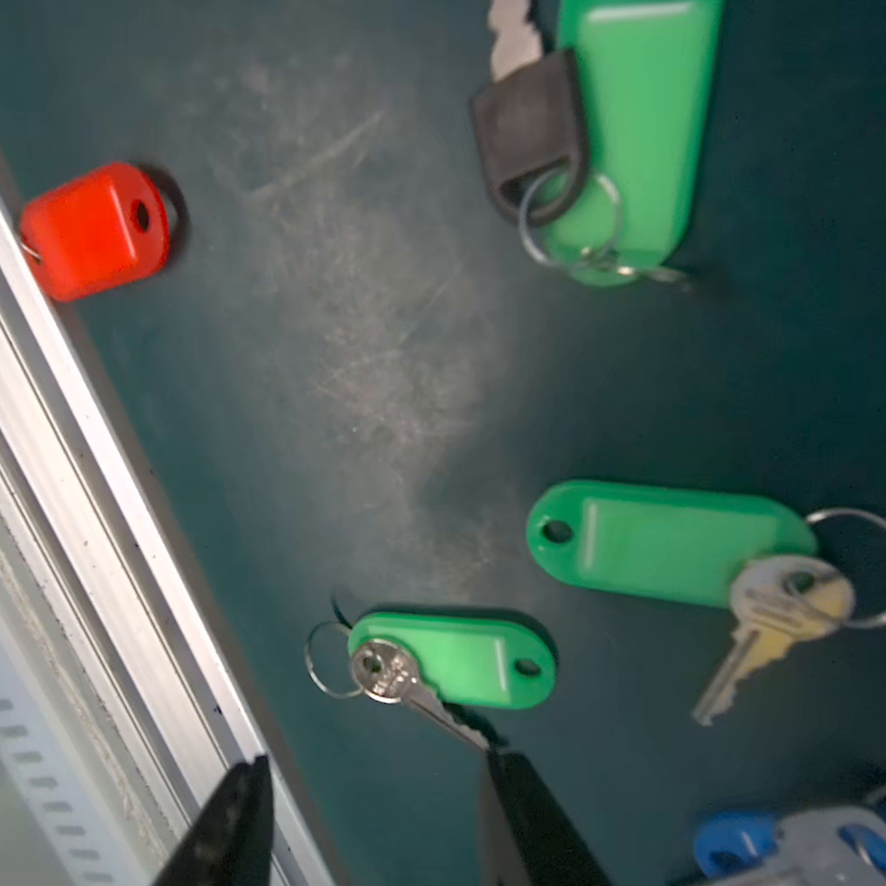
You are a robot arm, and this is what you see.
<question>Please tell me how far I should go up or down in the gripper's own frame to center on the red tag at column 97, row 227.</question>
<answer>7.6 cm up</answer>
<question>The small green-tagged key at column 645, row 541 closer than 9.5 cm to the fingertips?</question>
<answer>yes</answer>
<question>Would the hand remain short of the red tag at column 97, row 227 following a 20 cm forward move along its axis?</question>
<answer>no</answer>
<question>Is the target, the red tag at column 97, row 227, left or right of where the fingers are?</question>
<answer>left</answer>
